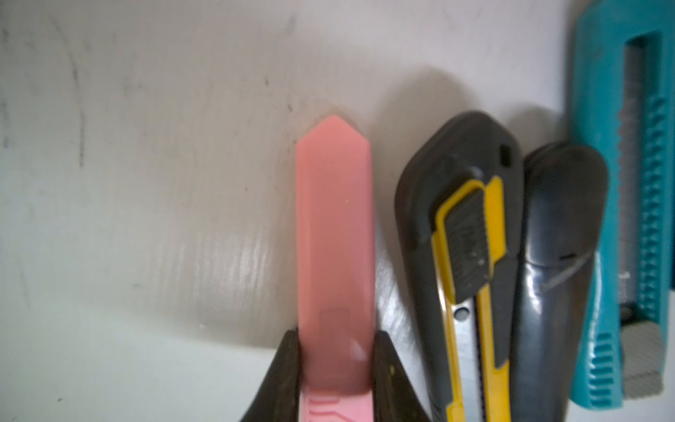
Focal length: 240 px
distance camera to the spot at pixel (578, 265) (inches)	3
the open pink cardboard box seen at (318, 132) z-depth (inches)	No open pink cardboard box visible
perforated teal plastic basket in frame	False
